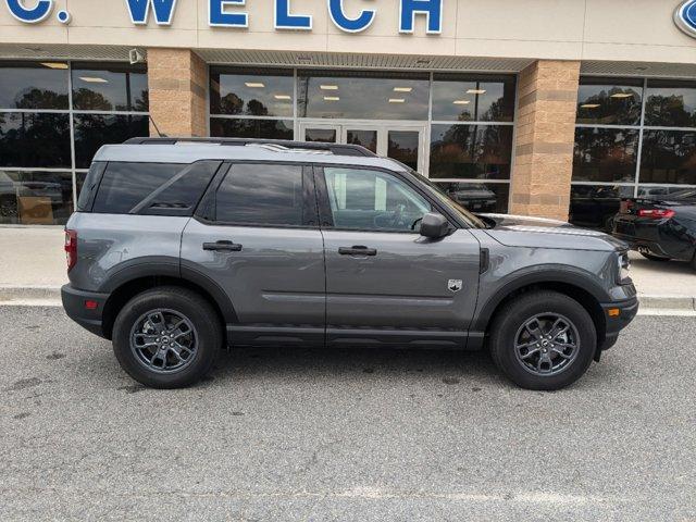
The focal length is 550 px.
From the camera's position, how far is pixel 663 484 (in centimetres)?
306

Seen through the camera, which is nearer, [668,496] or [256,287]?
[668,496]

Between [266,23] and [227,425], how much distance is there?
9143 mm

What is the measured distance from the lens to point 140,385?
4.42 m

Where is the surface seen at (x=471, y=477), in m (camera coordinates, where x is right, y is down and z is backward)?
(0.71, 1.24, -3.14)

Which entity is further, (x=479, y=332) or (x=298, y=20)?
(x=298, y=20)

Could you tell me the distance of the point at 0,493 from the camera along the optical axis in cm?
289

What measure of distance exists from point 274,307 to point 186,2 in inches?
343

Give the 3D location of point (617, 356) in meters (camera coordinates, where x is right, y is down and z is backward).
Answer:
(2.58, 0.91, -5.26)

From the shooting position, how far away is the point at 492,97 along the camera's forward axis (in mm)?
12961

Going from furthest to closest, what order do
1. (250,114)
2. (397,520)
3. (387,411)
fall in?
(250,114) → (387,411) → (397,520)

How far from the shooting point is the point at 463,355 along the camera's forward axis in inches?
205

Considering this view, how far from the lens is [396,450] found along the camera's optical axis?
11.2ft

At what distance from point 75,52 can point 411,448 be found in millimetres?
11752

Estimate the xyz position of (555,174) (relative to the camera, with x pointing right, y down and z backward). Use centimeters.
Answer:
(437, -182, -1157)

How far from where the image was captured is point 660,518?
276 centimetres

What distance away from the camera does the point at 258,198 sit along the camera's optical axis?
432 cm

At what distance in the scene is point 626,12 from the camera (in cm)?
1090

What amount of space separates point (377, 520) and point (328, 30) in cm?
1001

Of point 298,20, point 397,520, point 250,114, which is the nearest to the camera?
point 397,520

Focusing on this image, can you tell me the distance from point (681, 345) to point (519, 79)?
8660 millimetres

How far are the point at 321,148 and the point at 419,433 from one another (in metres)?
2.44

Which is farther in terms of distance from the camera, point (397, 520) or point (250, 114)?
point (250, 114)
